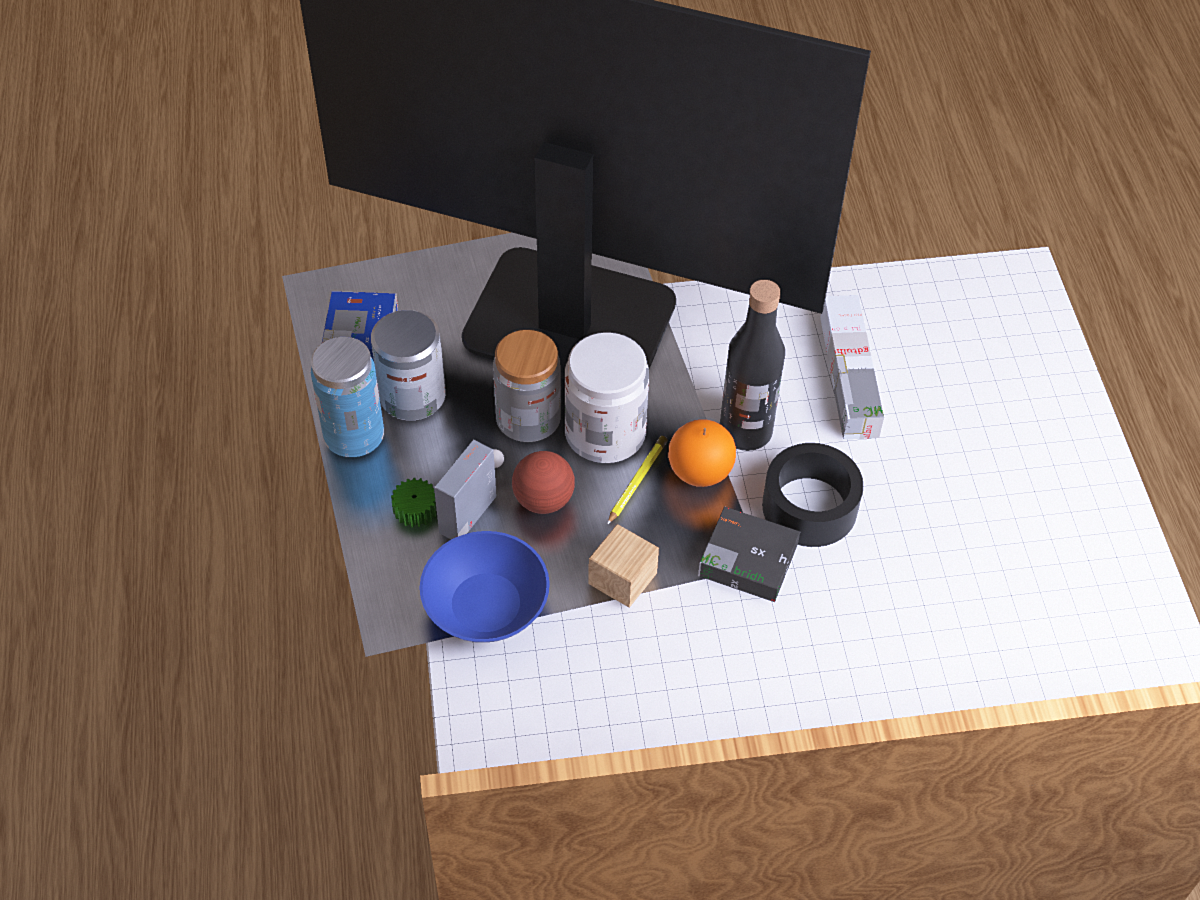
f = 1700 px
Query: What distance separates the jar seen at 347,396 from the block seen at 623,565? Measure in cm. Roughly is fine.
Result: 34
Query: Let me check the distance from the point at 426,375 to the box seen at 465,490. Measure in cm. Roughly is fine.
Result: 16
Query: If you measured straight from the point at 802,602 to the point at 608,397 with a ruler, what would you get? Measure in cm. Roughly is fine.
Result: 29
